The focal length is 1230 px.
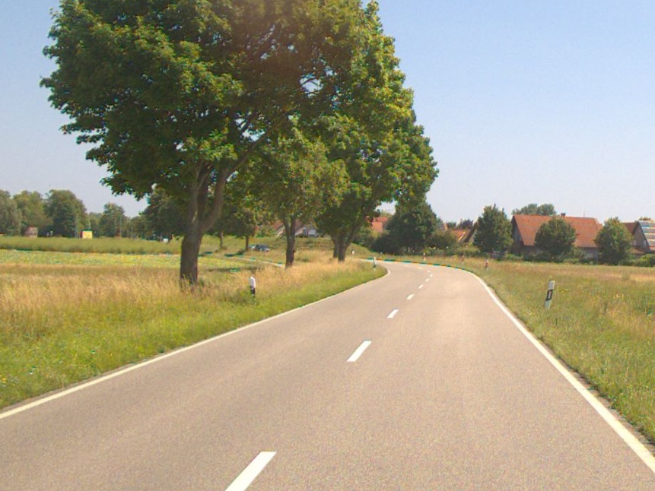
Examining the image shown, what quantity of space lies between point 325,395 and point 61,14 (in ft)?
82.8

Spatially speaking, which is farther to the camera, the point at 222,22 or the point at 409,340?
the point at 222,22

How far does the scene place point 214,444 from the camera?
33.0 ft

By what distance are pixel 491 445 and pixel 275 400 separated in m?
3.72

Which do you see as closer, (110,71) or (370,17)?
(110,71)

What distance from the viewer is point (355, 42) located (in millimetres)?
34048

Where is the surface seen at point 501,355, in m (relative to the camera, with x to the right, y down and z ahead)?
(2.66, 1.60, 18.65)

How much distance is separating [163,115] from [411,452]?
28.9m

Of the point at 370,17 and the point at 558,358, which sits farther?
the point at 370,17

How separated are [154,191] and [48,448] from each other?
24.9m

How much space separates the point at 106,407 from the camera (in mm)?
12670

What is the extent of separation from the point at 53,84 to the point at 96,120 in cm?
218

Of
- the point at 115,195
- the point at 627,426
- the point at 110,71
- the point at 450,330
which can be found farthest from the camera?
the point at 115,195

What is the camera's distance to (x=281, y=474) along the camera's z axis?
8571 mm

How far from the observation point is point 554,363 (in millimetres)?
17284

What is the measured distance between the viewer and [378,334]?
75.8 feet

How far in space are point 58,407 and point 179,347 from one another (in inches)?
303

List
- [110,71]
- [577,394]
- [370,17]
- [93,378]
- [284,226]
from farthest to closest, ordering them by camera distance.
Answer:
[284,226]
[370,17]
[110,71]
[93,378]
[577,394]

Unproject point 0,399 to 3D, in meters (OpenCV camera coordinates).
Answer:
(-3.21, 1.46, 12.67)

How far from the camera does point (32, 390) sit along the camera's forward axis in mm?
13575

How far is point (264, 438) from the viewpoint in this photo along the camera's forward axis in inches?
404

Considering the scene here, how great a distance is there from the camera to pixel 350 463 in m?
9.04

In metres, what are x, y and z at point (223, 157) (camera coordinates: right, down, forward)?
(-2.76, -2.25, 33.73)
